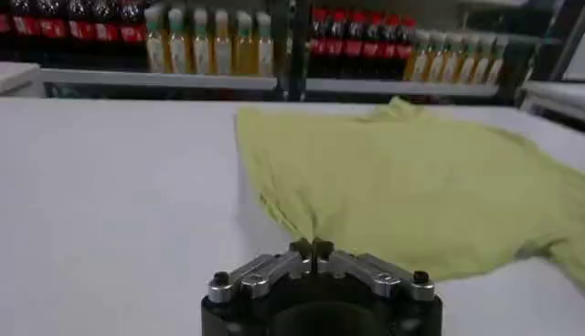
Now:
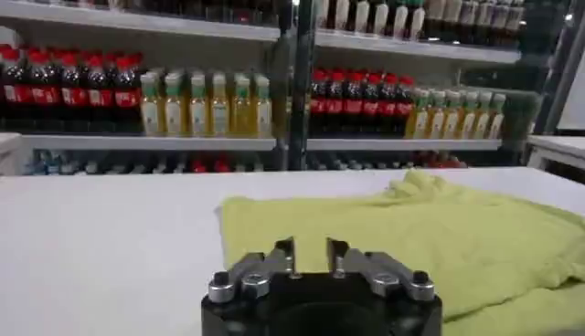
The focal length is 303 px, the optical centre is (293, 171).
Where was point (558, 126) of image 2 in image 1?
[565, 75]
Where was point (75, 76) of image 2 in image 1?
[80, 9]
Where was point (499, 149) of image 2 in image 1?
[495, 95]
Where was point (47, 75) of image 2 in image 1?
[53, 7]
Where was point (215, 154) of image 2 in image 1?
[218, 93]
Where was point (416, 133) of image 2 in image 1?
[414, 77]
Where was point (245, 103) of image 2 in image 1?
[247, 41]
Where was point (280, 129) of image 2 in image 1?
[280, 70]
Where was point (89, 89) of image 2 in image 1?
[95, 23]
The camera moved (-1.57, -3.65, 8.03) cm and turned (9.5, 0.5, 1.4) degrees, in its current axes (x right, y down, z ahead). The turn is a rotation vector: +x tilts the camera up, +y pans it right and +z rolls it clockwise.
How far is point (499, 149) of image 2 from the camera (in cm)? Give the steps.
Match in image 1: (495, 95)
Lens distortion: small
Corrected for the turn = (495, 95) rotated by (-9.5, -0.5, -1.4) degrees = (484, 142)
Shift in x = 484 - 499 = -15 px
Pixels from centre = 484 - 293 = 191 px
Depth = (focal length × move right - pixels from centre × move ahead) / shift = (303 × (-1.57) - 191 × 8.03) / (-15) = (-475.71 - 1533.73) / (-15) = -2009.44 / (-15) = 134.0 cm
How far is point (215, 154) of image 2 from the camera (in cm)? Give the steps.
Match in image 1: (218, 93)
Lens distortion: small
Corrected for the turn = (218, 93) rotated by (-9.5, -0.5, -1.4) degrees = (216, 147)
Shift in y = 147 - 154 = -7 px, too small to triangulate
Depth ≈ 117.7 cm
